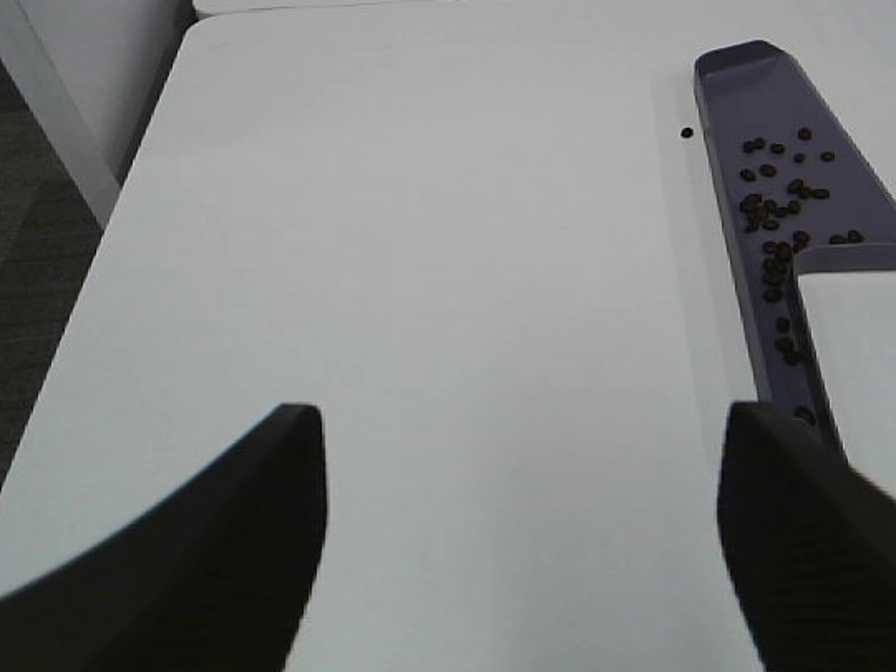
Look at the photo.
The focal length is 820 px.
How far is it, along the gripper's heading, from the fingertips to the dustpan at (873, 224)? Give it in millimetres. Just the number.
364
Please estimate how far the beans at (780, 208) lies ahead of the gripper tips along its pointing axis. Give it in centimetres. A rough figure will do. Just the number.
38
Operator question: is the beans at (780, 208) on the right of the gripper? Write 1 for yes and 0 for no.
1
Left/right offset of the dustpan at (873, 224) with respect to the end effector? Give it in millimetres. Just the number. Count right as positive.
217
